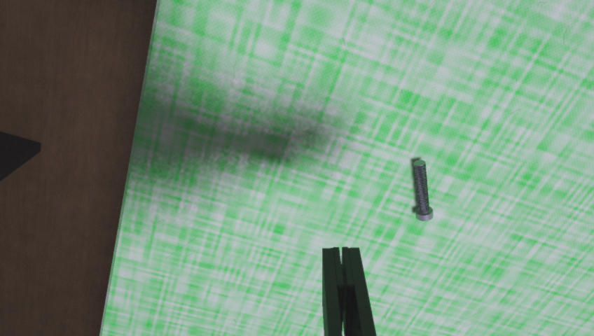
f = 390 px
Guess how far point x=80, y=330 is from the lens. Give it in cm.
154.8 cm
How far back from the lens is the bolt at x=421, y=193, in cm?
20.6 cm
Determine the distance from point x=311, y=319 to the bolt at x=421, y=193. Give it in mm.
116 mm
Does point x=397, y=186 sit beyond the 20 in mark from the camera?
no
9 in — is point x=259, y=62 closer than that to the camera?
yes
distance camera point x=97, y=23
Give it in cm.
102.2 cm
